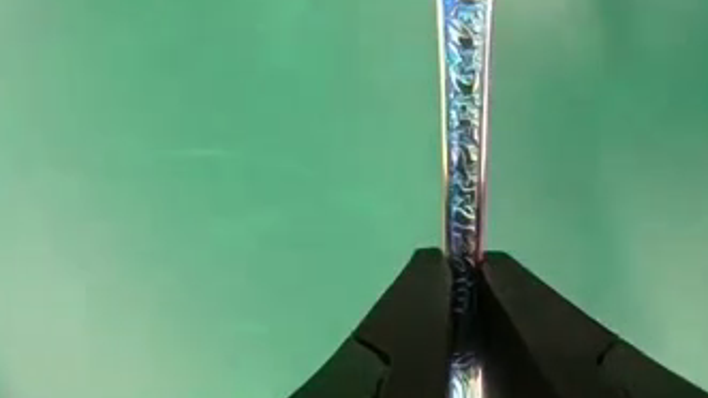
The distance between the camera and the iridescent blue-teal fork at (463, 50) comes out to 8.9 cm.
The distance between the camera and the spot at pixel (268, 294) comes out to 22.0 cm.
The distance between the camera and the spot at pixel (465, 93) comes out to 9.1 cm.
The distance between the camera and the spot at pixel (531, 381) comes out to 7.2 cm.
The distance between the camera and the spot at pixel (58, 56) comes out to 22.9 cm.
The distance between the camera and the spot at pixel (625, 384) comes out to 6.4 cm.
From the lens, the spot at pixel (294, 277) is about 21.3 cm away.
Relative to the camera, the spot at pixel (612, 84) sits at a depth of 15.4 cm.
